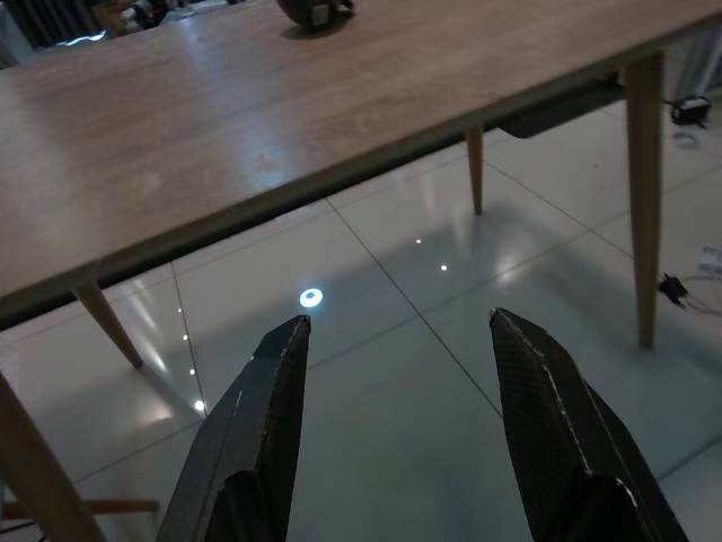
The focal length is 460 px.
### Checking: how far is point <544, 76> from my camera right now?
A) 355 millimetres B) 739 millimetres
A

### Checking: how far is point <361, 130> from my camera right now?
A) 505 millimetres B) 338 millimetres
B

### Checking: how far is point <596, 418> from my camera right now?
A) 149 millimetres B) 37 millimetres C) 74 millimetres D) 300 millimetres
C

